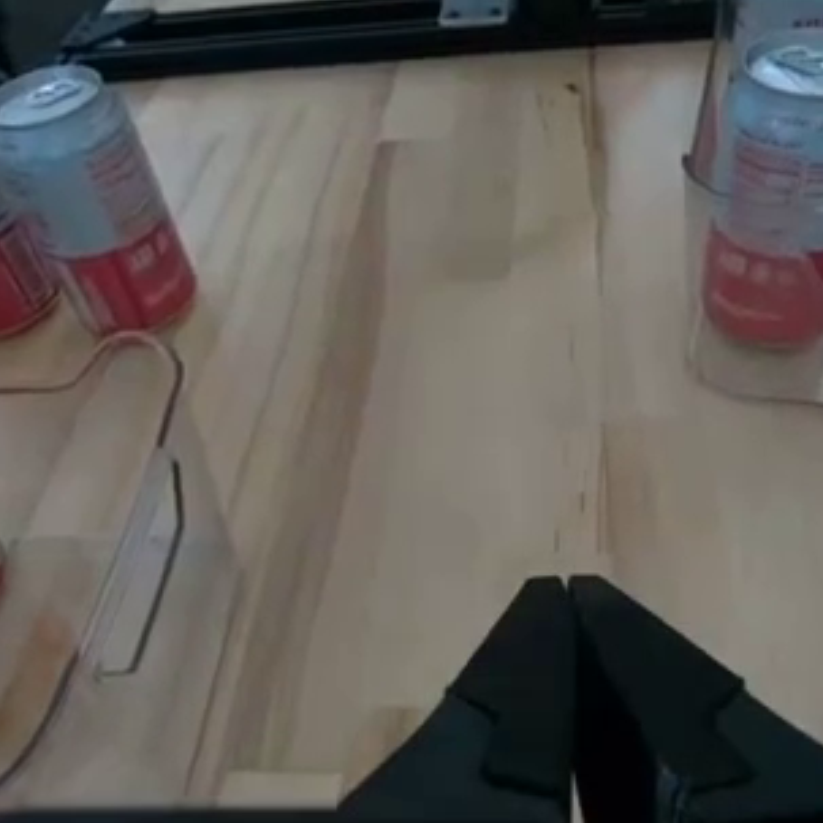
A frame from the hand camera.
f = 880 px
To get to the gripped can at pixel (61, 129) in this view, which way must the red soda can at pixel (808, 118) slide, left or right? Left.
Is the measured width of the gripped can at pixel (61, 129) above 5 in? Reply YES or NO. NO.
